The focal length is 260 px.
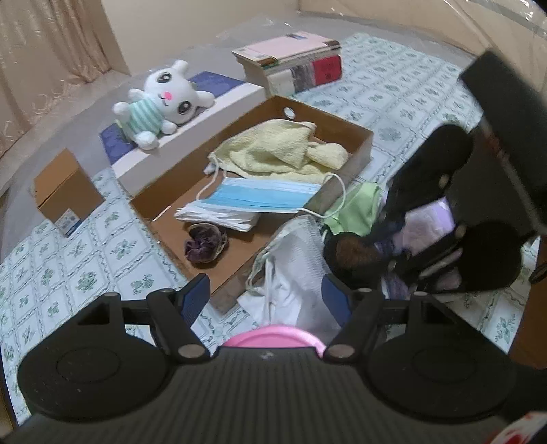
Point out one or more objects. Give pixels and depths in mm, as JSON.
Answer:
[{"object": "mask", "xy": [256, 198], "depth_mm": 368}, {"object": "table", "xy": [403, 113], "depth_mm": 470}, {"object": "purple scrunchie", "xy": [204, 242], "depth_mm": 321}, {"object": "towel", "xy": [280, 150], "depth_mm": 373}]

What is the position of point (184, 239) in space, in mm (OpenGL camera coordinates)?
(-123, -34, -366)

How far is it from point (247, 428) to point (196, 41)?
146.8 cm

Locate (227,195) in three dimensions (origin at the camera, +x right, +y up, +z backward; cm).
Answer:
(-6.1, 3.2, -39.5)

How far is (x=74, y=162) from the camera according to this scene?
1.317ft

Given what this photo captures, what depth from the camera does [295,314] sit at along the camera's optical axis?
248 millimetres

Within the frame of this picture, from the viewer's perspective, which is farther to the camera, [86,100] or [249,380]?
[86,100]

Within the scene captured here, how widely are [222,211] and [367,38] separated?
3.327ft

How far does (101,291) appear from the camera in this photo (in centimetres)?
33.2

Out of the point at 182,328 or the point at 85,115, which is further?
the point at 85,115

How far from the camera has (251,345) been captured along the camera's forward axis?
0.498 ft

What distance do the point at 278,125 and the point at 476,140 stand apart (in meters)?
0.30

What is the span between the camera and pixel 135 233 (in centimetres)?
39.1

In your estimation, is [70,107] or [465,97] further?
[70,107]

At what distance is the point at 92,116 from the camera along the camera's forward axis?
0.77 m

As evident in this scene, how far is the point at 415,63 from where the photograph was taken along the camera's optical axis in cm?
65.0

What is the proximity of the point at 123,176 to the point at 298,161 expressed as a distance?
308mm

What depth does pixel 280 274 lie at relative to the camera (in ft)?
0.86
